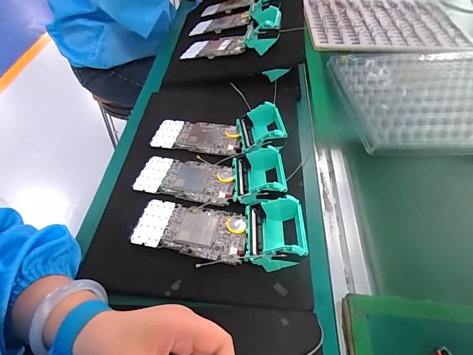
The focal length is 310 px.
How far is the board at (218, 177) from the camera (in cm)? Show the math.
Endpoints: (132, 186), (284, 173)
Physical size ≈ 19.4 cm
Apparent size = √((284 - 132)² + (186 - 173)²) = 153 px
Depth = focal length × physical size / apparent size = 310 × 19.4 / 153 = 39.3 cm
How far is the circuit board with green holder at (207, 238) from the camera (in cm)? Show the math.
Endpoints: (130, 238), (305, 232)
Physical size ≈ 19.5 cm
Apparent size = √((305 - 130)² + (238 - 232)²) = 175 px
Depth = focal length × physical size / apparent size = 310 × 19.5 / 175 = 34.5 cm
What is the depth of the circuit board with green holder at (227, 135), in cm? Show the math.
Endpoints: (151, 146), (283, 122)
Physical size ≈ 19.3 cm
Apparent size = √((283 - 151)² + (146 - 122)²) = 134 px
Depth = focal length × physical size / apparent size = 310 × 19.3 / 134 = 44.6 cm
